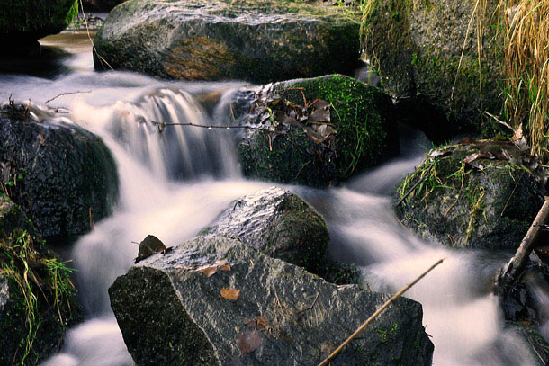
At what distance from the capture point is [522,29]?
4.13 meters

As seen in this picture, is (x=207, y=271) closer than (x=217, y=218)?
Yes

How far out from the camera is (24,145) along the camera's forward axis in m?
4.47

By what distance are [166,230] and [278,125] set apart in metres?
1.32

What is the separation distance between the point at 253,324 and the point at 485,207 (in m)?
2.05

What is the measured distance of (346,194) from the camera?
517 cm

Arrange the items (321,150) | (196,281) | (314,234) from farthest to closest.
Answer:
(321,150)
(314,234)
(196,281)

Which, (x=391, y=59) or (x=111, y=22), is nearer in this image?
(x=391, y=59)

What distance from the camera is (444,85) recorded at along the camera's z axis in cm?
524

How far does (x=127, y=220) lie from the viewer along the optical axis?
4.73 metres

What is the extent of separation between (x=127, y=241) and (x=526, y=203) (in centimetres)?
252

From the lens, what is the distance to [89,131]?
497cm

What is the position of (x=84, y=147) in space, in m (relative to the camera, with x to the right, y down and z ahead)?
(-1.29, -0.24, 4.69)

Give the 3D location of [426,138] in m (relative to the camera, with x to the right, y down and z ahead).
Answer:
(1.27, -0.37, 5.86)

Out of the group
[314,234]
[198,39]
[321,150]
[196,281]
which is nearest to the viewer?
[196,281]

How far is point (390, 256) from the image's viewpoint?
171 inches

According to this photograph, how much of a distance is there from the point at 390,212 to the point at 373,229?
27 centimetres

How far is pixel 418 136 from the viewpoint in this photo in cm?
591

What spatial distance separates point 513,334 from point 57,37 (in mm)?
6697

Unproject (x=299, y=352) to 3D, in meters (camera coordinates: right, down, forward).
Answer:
(0.10, 0.69, 2.83)

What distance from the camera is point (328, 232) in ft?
13.7

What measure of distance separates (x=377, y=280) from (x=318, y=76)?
2.32 m

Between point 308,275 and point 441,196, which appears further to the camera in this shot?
point 441,196
